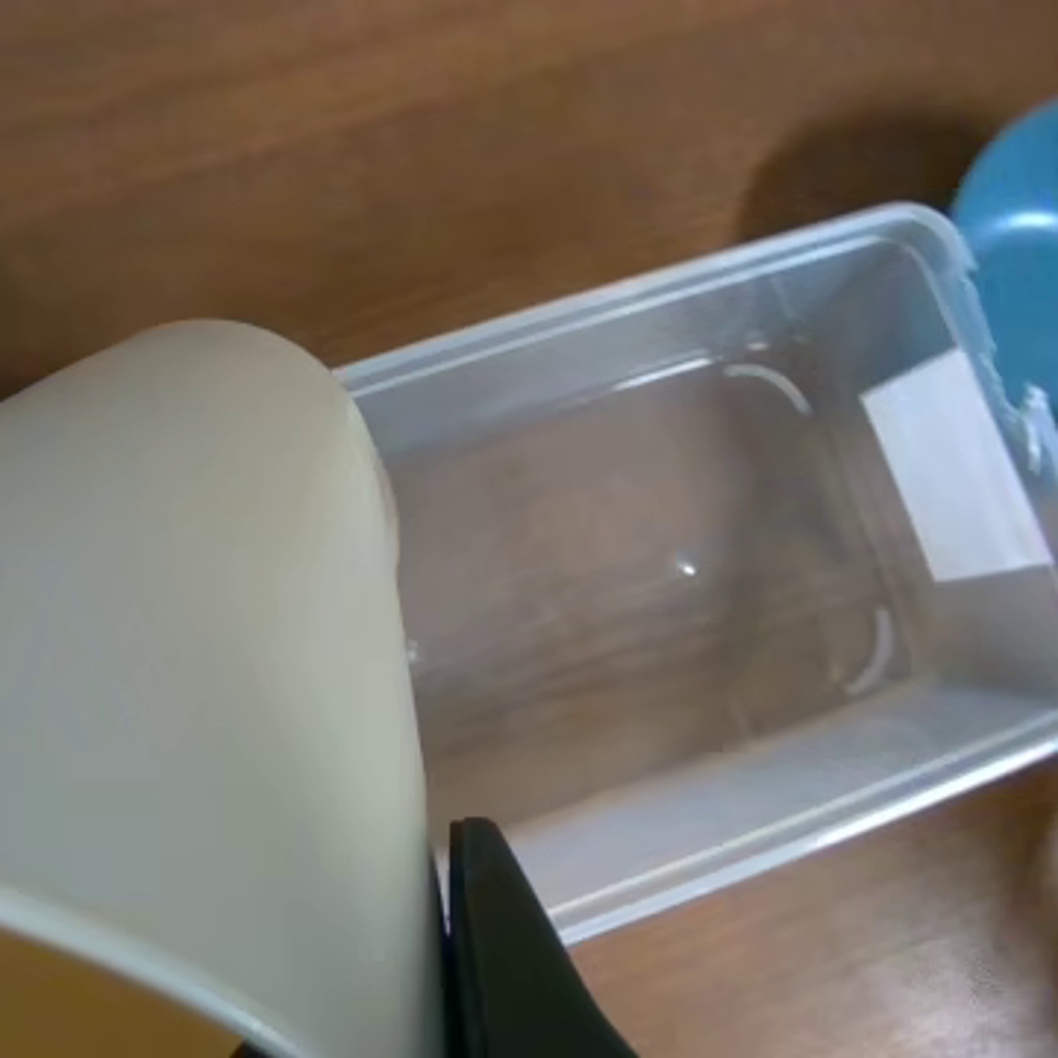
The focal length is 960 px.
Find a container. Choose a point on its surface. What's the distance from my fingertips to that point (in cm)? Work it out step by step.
Where the fingertips would meet: pixel (433, 868), depth ≈ 9.5 cm
Container: pixel (765, 618), depth ≈ 39.9 cm
Forward = object depth - fingertip depth = 39.9 - 9.5 = 30.4 cm
Right of the fingertips ≈ 13.6 cm
Down from the fingertips ≈ 0.3 cm
Straight-line distance = √(forward² + right² + down²) = √(30.4² + 13.6² + 0.3²) = 33.3 cm
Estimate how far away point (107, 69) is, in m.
0.417
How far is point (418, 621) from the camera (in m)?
0.390
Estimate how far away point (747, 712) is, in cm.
39.3
